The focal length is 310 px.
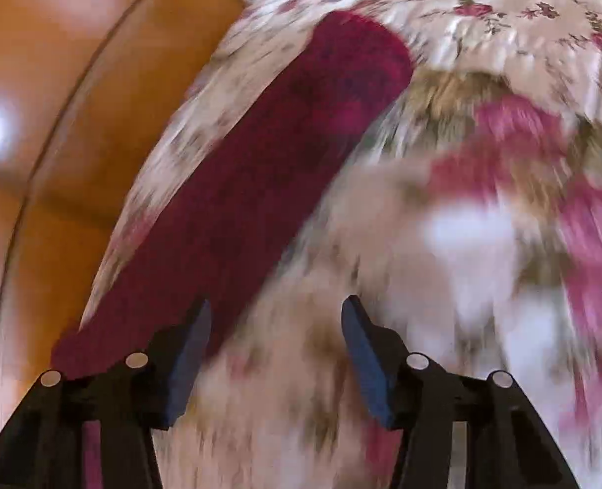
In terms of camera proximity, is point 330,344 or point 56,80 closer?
point 330,344

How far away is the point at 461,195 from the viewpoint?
10.9 cm

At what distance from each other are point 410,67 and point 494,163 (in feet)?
0.254

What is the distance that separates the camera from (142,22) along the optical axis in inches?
10.94

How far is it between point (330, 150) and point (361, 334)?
0.325ft

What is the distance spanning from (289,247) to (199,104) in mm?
219

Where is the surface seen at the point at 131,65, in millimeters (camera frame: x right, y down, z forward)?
(-217, -233, 303)

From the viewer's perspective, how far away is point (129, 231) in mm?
297

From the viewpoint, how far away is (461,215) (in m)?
0.108

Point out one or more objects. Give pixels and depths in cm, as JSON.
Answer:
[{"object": "bedspread", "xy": [497, 243], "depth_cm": 9.5}]

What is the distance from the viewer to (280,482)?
112mm

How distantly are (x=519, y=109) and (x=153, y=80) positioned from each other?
0.410 meters

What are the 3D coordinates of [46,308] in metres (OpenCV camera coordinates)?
(-0.416, 0.114, 0.369)

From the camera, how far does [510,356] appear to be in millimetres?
80

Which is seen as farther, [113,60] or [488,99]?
[113,60]

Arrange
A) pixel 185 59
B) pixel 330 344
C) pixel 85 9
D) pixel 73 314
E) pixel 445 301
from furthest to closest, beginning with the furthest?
1. pixel 73 314
2. pixel 185 59
3. pixel 85 9
4. pixel 330 344
5. pixel 445 301

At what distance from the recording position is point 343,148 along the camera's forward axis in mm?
154

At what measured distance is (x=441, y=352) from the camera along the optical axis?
97 millimetres
